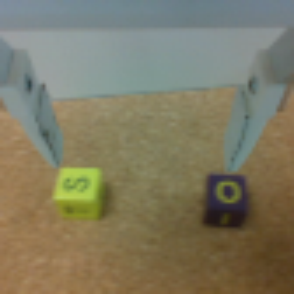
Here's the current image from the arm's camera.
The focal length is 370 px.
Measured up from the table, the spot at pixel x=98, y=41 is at 47 mm.
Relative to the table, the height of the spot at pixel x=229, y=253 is 0 mm.
